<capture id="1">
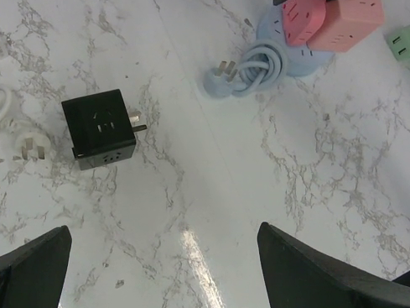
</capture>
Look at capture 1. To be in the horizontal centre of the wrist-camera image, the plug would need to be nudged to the right.
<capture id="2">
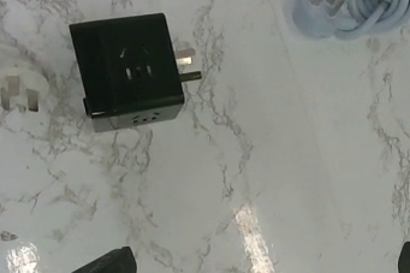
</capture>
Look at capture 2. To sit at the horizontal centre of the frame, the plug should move right.
